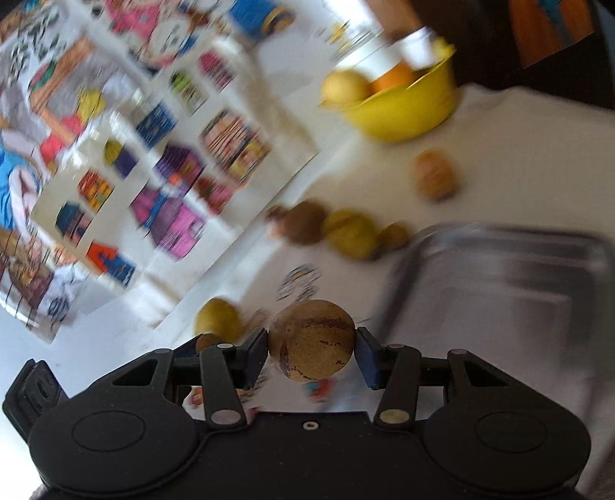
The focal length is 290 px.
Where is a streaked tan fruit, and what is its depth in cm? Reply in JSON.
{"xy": [311, 339], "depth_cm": 12.3}
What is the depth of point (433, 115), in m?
0.333
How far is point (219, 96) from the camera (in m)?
0.342
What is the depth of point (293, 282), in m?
0.344
